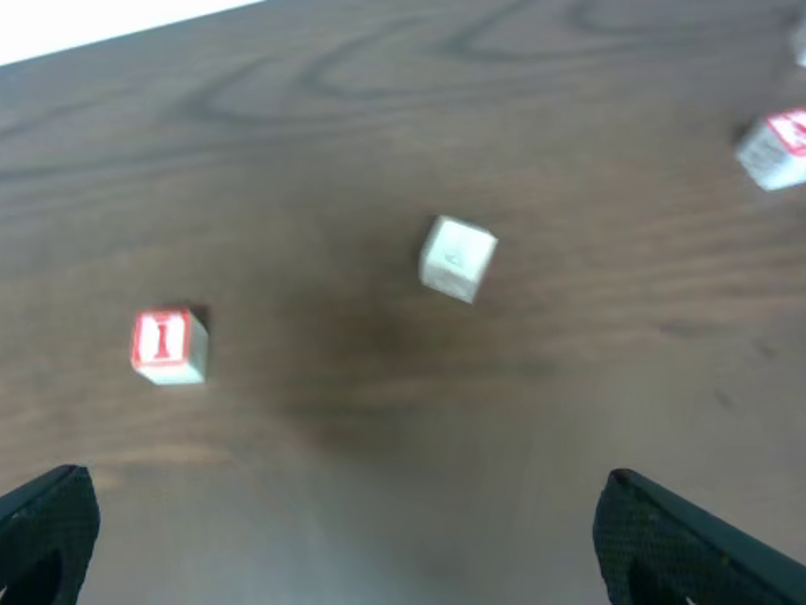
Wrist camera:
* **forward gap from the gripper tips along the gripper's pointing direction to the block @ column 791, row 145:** 240 mm
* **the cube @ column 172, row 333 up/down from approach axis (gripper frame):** down by 68 mm
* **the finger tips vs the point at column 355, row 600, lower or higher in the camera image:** higher
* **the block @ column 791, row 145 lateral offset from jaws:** right by 252 mm
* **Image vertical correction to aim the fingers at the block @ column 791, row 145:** up
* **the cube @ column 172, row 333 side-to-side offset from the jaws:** left by 89 mm
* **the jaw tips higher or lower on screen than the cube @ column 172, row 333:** lower
